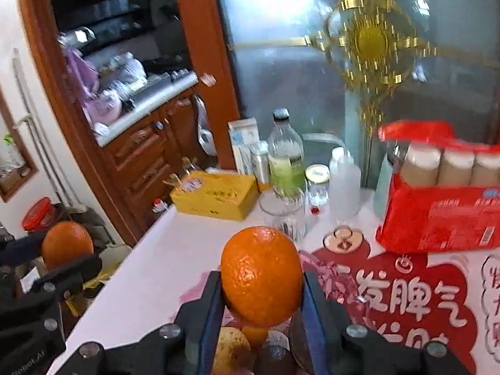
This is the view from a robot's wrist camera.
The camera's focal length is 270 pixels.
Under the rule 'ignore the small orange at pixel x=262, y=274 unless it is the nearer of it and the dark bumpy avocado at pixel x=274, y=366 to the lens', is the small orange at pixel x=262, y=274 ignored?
no
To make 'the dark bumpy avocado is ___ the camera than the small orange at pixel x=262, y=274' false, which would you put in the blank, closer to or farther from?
closer to
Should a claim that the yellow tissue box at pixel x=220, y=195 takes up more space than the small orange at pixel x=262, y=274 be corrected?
no
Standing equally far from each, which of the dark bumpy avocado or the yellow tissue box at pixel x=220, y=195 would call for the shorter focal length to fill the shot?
the yellow tissue box
